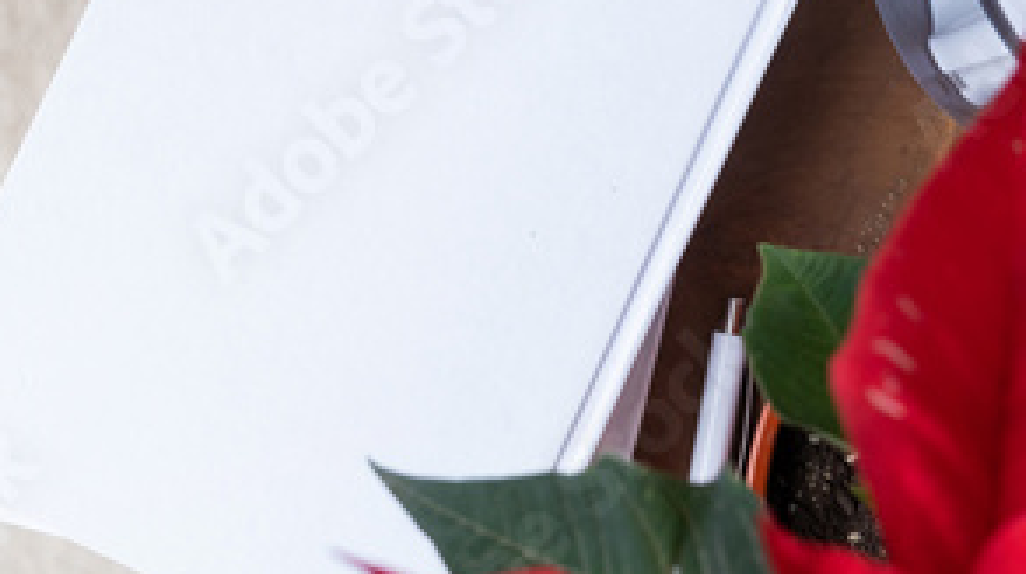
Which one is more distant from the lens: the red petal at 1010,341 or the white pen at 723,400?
Looks like the white pen.
